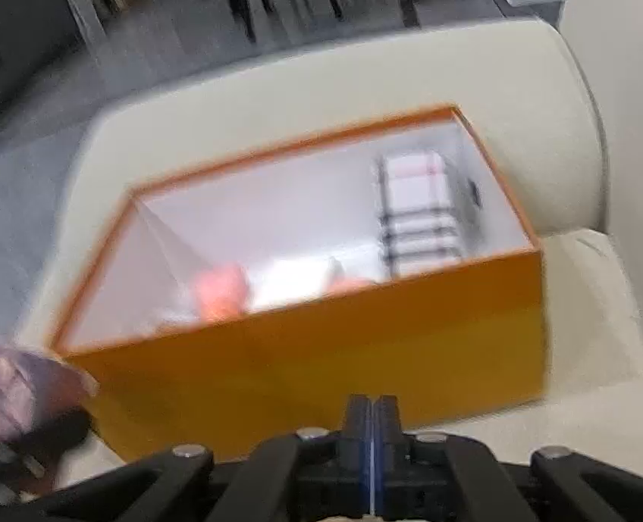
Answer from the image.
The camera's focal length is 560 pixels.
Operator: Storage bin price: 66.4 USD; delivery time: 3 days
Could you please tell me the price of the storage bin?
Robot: 66.4 USD
Operator: How much further from the camera does the spot at (45, 295) appear to be than the plaid case near (418, 211) in meters?
Robot: 0.201 meters
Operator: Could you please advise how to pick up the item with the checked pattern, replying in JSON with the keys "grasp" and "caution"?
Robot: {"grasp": "Reach in from above and grip it gently by two opposite sides", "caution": "Avoid bumping the walls around it or squeezing too hard"}
Operator: Please tell me the depth of the spot at (503, 453) as seen from the camera. Answer in meters.
Robot: 0.312 meters
Operator: Give an estimate of the distance between the orange box near (323, 370) and the plaid case near (418, 211). Answer in meters.
Robot: 0.175 meters
Operator: At what distance from the camera does the spot at (340, 41) appear in meters?
Robot: 1.961 meters
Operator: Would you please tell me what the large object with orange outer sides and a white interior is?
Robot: It is an open box.
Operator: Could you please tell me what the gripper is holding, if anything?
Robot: The gripper doesn't appear to be holding anything, as its jaws look closed together with nothing between them.
